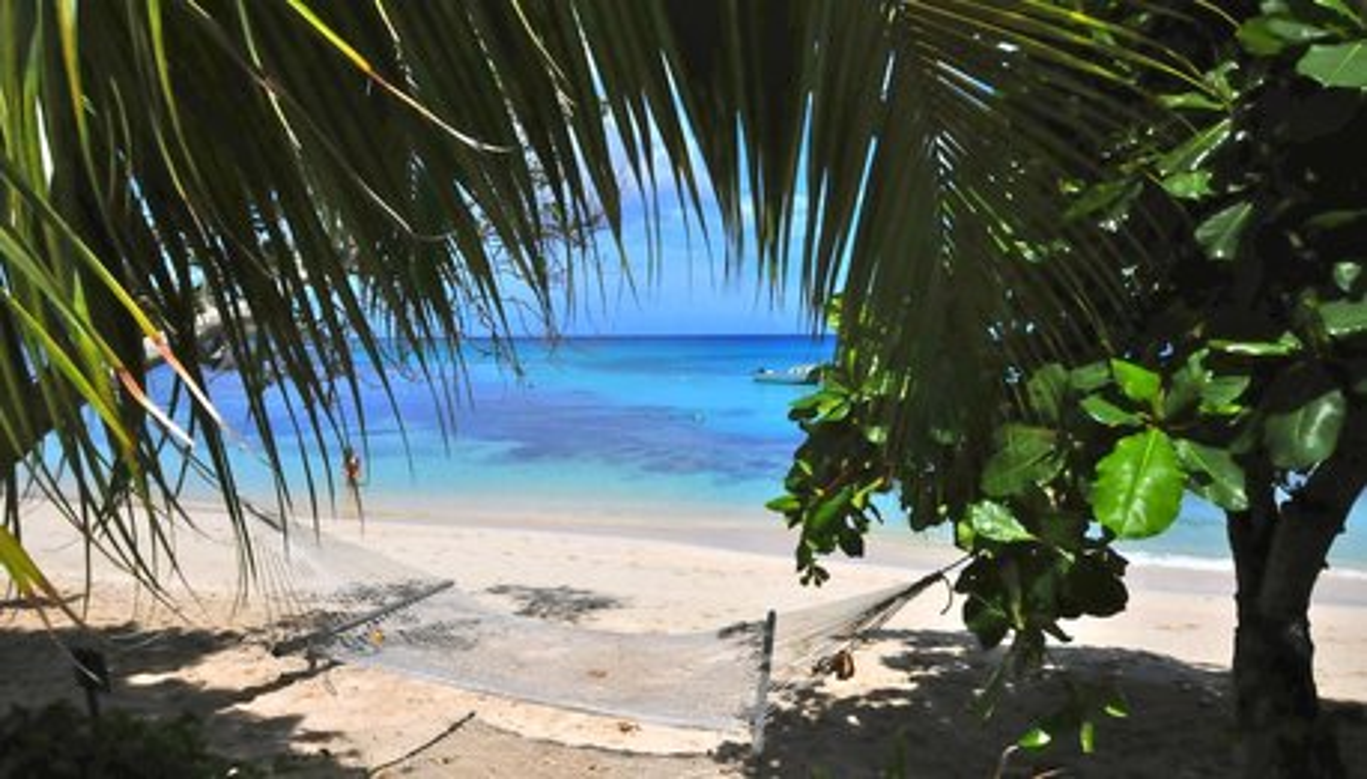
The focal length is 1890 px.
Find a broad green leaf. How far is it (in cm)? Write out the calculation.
Location: (1138, 485)
Opposite edges: (1123, 535), (1156, 431)
Size in the image = √((1156 - 1123)² + (535 - 431)²) = 109 px
Physical size ≈ 19.0 cm
Depth = focal length · physical size / size in the image = 1890 · 19.0 / 109 = 329.4 cm
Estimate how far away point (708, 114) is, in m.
2.72
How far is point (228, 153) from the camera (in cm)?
271.5
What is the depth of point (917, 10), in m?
2.65
